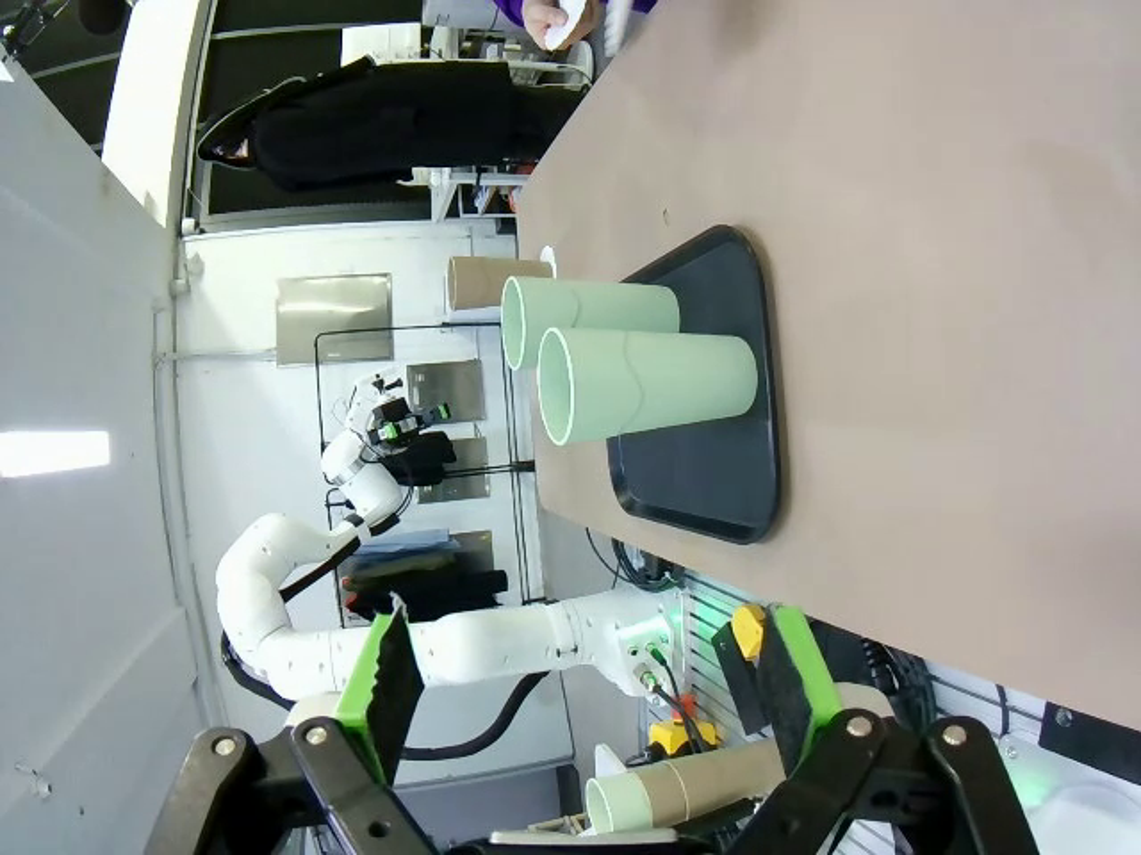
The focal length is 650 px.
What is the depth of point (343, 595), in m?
3.985
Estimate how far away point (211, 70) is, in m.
3.582
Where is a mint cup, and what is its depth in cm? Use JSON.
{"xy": [608, 382], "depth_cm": 44.5}
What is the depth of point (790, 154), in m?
0.419
